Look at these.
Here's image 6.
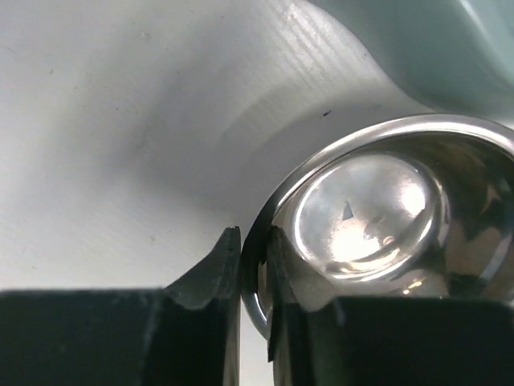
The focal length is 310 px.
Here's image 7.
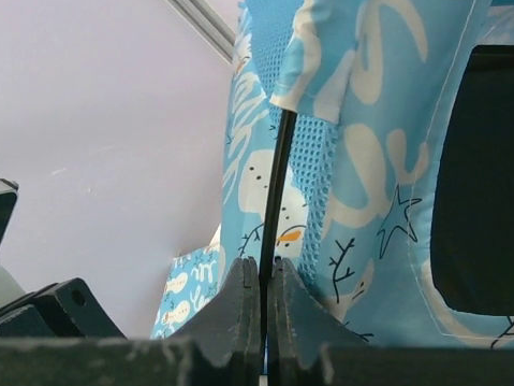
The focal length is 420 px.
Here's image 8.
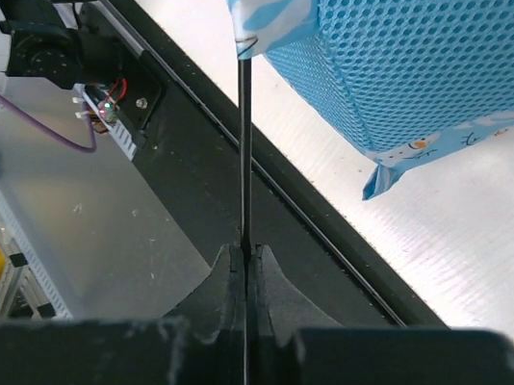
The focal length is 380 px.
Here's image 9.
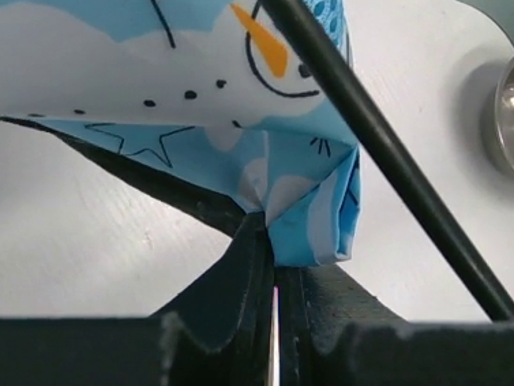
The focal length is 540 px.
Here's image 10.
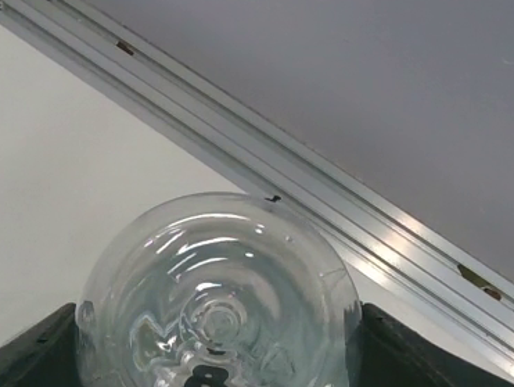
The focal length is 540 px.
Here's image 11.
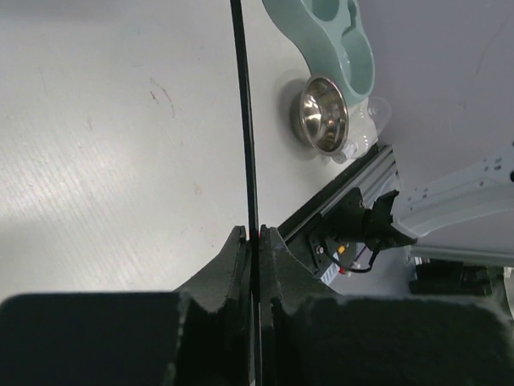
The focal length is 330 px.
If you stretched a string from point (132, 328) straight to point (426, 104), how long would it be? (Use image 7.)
0.630 m
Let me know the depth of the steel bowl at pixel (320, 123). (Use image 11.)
0.570 m
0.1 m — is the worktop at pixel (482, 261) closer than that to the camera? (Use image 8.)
no
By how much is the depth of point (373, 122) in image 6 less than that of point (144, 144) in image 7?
0.508 m
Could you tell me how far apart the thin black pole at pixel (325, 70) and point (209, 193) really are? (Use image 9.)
0.061 m
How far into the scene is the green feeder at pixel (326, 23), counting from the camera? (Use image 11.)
0.530 m
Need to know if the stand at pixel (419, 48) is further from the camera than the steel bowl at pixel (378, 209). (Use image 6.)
no
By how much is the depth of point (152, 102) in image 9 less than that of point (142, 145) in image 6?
0.039 m
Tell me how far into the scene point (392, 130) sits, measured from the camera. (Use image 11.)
0.797 m
